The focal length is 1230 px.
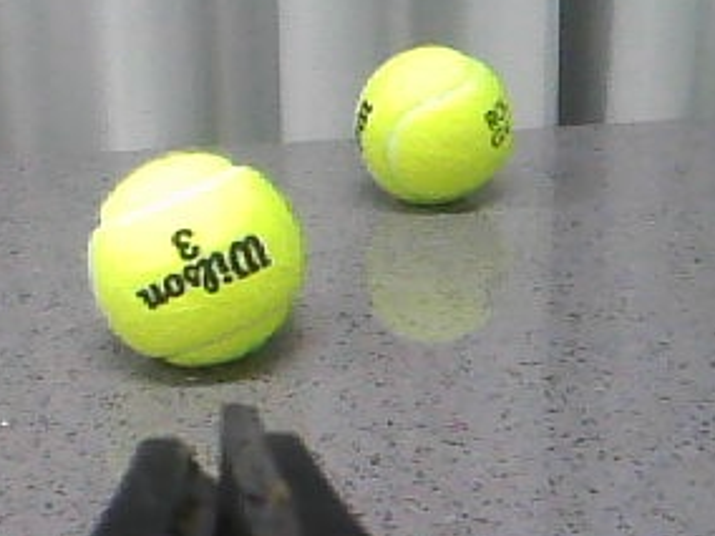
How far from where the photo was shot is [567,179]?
0.58m

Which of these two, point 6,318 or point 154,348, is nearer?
point 154,348

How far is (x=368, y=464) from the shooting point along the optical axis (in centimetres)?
33.6

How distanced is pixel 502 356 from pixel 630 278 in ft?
0.27

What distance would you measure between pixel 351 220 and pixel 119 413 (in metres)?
0.19

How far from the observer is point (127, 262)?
0.36 m

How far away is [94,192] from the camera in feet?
1.93

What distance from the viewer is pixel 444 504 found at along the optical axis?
12.47 inches

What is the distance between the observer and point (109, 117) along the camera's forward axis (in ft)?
2.15

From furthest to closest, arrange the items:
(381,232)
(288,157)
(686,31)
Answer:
1. (686,31)
2. (288,157)
3. (381,232)

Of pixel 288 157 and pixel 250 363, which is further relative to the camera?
pixel 288 157

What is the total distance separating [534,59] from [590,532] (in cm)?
40.1

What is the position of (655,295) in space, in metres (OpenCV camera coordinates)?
(0.102, 0.009, 0.445)

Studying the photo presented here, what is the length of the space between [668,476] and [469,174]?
0.22 meters

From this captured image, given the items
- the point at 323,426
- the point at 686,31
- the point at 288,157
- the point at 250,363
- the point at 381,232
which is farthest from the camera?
the point at 686,31

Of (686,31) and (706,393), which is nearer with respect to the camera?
(706,393)

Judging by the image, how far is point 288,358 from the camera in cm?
40.1

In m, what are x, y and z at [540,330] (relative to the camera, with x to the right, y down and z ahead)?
(0.059, 0.021, 0.417)

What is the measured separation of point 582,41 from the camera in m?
0.69

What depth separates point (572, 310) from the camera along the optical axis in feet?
1.42

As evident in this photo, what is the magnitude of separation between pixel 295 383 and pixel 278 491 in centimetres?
28.0

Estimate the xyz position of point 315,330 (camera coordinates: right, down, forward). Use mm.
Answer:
(-14, 21, 420)

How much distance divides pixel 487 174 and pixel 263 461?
0.44 meters
